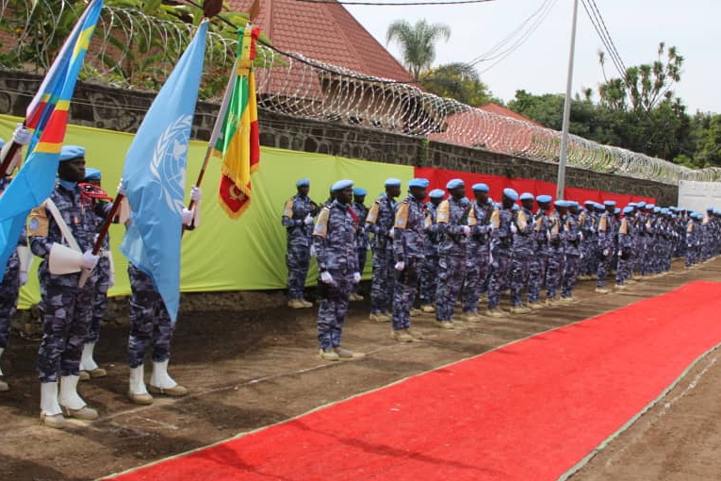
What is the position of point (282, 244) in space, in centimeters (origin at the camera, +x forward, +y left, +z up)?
(1062, 109, -6)

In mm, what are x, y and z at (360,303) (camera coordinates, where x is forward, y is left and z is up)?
(11942, 0, -979)

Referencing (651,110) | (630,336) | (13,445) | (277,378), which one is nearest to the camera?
(13,445)

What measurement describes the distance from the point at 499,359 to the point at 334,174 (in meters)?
4.50

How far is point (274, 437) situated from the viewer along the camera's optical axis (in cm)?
504

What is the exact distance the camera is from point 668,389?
7.04m

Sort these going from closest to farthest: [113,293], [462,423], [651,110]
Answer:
[462,423], [113,293], [651,110]

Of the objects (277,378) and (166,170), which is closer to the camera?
(166,170)

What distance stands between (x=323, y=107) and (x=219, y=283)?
131 inches

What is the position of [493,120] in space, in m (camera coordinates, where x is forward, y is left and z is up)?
(16.03, -2.81, 2.54)

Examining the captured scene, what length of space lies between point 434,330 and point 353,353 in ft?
7.07

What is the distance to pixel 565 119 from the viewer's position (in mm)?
15713

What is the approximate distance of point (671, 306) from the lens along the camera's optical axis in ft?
44.5

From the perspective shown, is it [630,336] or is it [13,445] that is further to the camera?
[630,336]

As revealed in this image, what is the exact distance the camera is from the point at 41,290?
16.9 feet

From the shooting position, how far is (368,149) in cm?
1241

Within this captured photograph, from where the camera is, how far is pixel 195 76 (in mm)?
5278

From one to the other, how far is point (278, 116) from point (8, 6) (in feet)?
12.8

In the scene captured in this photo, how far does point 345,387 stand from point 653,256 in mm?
15614

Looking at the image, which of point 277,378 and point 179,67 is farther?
point 277,378

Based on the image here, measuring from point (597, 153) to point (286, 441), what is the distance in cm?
1845

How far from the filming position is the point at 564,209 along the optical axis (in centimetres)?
1374

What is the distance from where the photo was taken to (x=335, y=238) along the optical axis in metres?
7.74
